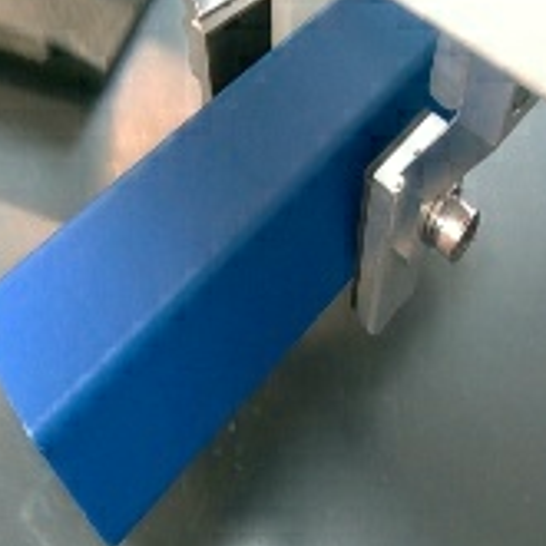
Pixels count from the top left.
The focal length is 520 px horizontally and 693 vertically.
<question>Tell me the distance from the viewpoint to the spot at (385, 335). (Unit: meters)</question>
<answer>0.175m.</answer>
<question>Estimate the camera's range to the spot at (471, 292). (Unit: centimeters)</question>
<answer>18.2cm.</answer>
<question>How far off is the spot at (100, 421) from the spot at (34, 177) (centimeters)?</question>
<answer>14.2cm.</answer>
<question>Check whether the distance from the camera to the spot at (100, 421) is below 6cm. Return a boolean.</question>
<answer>False</answer>
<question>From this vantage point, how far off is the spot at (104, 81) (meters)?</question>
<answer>0.228m.</answer>
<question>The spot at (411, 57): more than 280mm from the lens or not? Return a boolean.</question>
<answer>False</answer>
